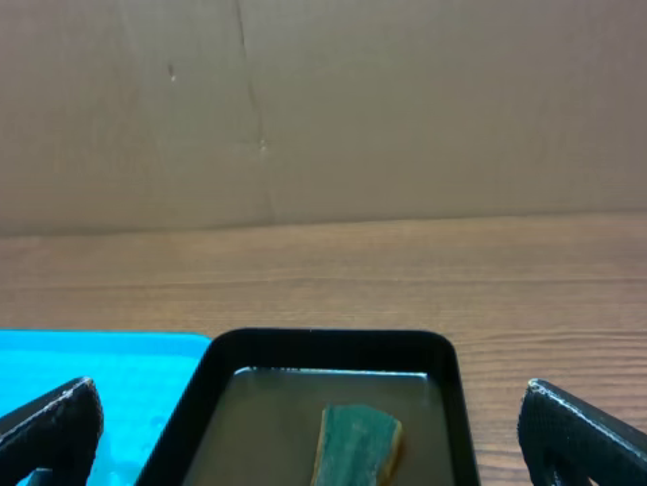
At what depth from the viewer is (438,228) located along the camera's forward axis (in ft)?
1.956

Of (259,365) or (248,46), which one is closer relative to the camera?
(259,365)

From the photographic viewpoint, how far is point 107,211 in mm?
673

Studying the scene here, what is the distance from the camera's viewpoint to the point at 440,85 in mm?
540

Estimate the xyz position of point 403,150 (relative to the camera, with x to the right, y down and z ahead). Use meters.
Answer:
(0.106, -0.122, 0.583)

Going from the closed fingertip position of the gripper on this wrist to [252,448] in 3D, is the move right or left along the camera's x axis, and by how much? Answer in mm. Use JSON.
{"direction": "left", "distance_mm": 45}

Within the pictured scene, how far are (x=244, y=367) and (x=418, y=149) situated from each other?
367 millimetres

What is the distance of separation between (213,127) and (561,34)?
0.437 m

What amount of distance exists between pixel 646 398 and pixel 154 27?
0.622 metres

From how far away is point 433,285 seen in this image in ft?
1.547

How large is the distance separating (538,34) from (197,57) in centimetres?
40.9

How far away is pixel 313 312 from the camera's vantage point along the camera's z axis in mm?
446

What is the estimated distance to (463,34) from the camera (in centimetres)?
51.1

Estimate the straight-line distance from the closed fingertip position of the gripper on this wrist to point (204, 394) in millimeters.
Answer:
253

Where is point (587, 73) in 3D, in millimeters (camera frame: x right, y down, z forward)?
(308, -198, 518)

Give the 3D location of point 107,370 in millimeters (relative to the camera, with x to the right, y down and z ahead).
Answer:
(-196, 116, 388)

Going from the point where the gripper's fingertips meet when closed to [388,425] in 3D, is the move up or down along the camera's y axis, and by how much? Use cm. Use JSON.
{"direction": "down", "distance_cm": 8.1}

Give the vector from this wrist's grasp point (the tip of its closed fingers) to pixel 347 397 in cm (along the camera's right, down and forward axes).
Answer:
(2.2, 8.4, 24.1)

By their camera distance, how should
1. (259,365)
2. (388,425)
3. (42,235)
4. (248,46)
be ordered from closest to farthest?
(388,425) < (259,365) < (248,46) < (42,235)

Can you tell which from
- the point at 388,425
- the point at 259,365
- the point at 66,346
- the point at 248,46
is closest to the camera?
the point at 388,425

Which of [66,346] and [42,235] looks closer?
[66,346]

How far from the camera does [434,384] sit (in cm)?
33.6

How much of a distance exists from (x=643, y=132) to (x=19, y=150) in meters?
0.857

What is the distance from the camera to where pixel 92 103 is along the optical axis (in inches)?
23.32

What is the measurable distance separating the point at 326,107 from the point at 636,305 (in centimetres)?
39.9

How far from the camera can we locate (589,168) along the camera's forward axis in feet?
1.870
